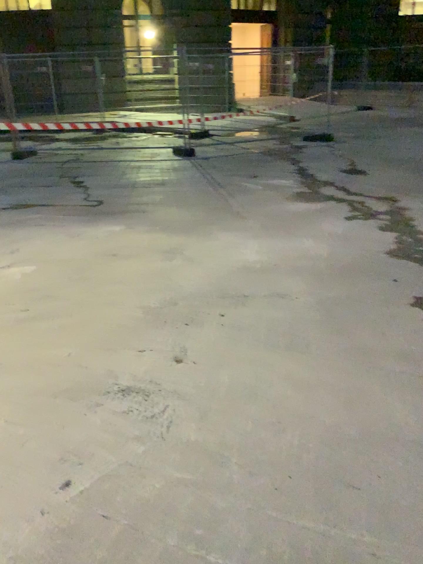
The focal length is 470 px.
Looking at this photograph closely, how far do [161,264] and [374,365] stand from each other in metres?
2.04

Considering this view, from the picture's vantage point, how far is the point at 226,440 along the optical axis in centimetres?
201

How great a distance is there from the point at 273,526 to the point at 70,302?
2.19 m

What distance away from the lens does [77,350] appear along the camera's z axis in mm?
2697

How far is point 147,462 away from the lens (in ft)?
6.20

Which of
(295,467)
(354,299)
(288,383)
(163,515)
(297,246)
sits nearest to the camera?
(163,515)

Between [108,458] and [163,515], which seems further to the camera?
[108,458]

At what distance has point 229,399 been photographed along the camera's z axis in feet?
7.45

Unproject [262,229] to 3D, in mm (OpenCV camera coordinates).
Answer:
(533, -482, 4832)

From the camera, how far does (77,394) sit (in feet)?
7.58

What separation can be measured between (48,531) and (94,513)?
6.3 inches

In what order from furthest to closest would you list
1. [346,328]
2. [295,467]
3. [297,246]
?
[297,246], [346,328], [295,467]

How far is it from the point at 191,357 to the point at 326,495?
1.09m

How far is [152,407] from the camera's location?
2209 millimetres

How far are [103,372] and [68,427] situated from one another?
17.2 inches

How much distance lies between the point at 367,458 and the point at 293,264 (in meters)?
2.17

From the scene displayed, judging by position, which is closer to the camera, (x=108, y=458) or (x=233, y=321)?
(x=108, y=458)

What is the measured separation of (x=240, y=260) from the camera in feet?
13.2

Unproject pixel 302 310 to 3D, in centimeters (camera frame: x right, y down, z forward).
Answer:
(61, 23, 313)

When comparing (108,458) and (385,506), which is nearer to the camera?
(385,506)

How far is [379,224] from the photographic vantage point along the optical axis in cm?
482

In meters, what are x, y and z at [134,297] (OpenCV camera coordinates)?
(-0.55, 0.16, 3.38)

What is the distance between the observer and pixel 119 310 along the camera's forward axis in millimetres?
3180
